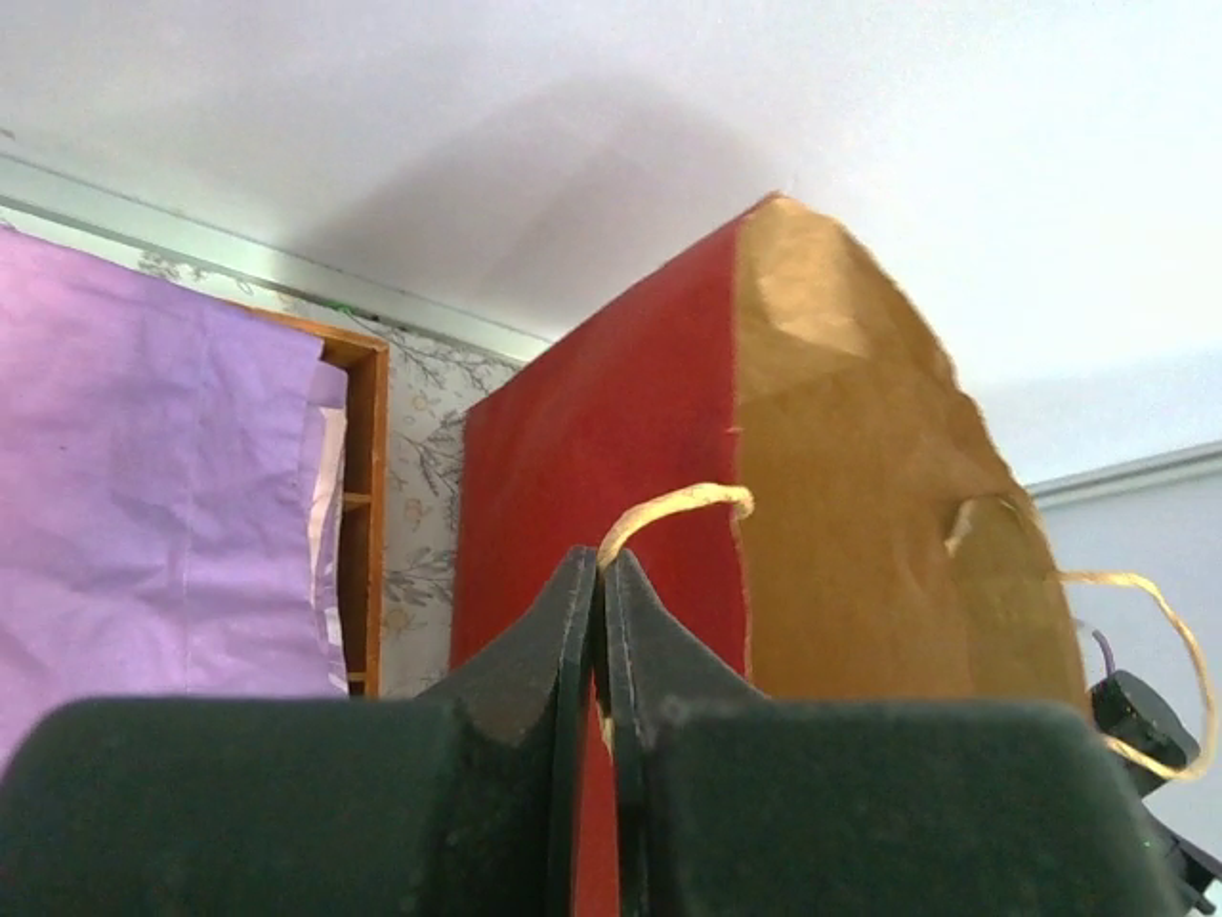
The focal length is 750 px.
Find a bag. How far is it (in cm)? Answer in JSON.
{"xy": [770, 367], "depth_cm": 29.9}
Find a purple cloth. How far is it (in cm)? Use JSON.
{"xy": [155, 553], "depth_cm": 26.0}
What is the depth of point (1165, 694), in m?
0.817
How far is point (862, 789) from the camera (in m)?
0.032
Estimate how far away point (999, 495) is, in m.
0.314
